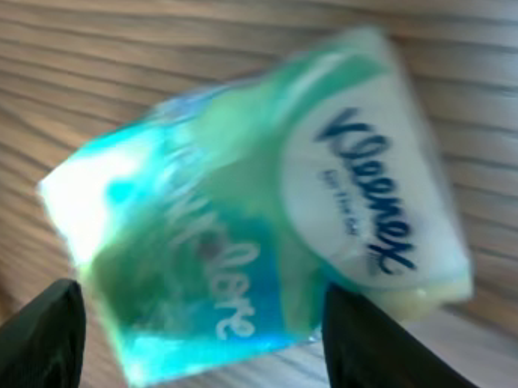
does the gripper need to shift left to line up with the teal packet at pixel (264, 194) no
